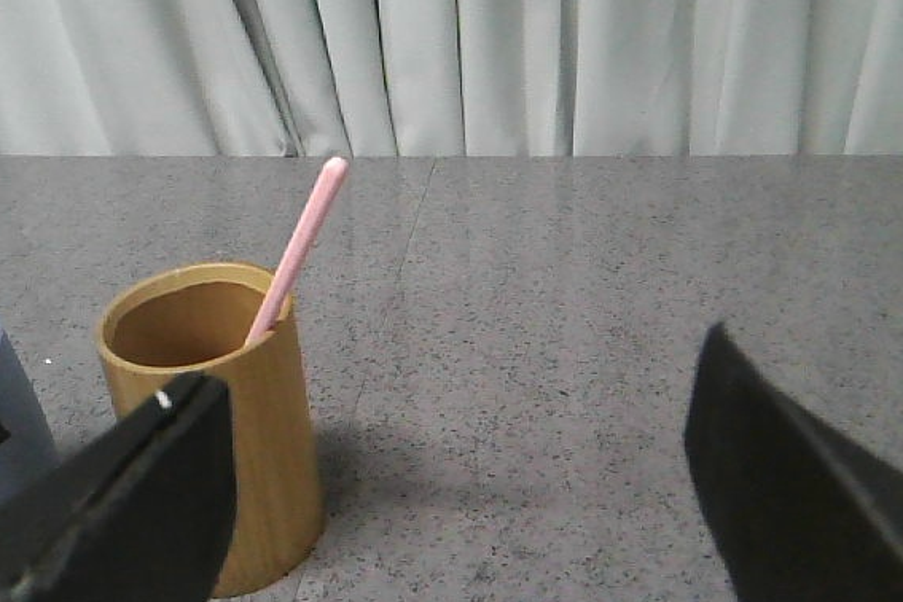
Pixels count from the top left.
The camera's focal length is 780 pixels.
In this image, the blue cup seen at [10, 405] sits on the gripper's left.
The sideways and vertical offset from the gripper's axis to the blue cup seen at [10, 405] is 8 inches to the left and 5 inches down.
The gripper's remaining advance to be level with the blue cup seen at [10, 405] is 8 inches.
